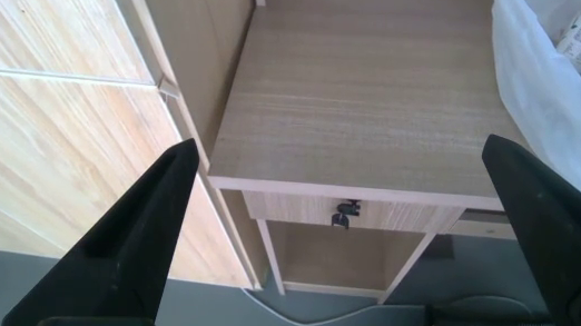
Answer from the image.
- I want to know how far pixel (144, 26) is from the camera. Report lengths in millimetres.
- ~315 mm
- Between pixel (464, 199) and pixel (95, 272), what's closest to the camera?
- pixel (95, 272)
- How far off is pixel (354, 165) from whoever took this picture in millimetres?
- ~427 mm
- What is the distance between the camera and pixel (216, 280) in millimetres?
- ~957 mm
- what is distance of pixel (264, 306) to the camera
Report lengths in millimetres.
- ~1021 mm
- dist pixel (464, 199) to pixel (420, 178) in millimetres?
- ~54 mm
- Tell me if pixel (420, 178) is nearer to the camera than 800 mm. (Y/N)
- Y
